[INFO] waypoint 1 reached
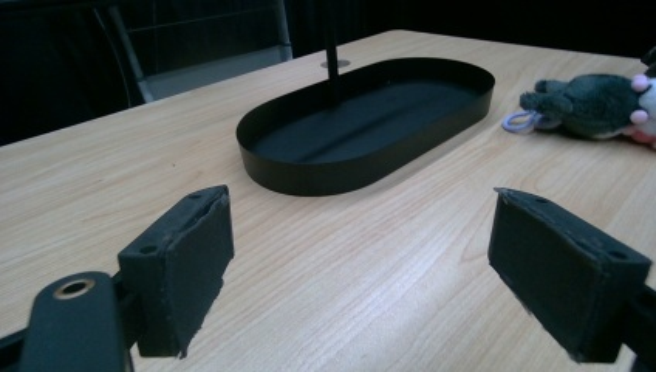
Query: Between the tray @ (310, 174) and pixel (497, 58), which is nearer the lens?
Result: tray @ (310, 174)
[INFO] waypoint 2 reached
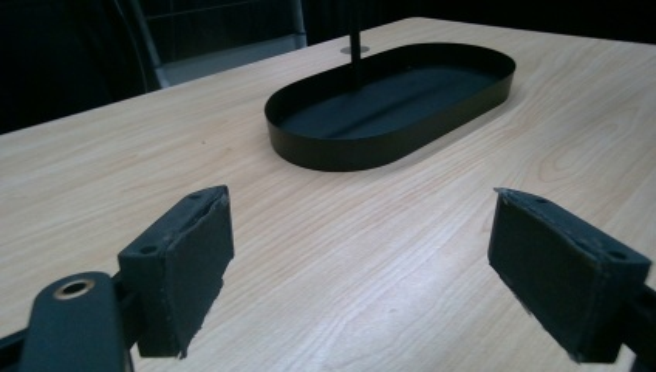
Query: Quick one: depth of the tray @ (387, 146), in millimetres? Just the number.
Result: 273
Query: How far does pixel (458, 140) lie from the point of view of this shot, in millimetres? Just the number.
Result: 303
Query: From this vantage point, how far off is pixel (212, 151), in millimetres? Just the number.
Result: 329
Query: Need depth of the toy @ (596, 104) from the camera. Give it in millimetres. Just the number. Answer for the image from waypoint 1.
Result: 279
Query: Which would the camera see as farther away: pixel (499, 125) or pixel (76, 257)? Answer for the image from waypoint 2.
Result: pixel (499, 125)
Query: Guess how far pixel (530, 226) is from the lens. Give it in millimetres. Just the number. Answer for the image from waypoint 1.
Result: 78
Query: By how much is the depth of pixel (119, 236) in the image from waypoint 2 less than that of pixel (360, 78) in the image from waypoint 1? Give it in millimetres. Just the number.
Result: 184
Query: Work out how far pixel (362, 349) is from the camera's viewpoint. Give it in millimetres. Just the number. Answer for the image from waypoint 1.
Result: 164
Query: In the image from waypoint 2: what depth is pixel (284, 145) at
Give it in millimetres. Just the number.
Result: 290
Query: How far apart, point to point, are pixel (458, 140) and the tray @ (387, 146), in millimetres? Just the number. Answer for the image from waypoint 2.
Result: 77
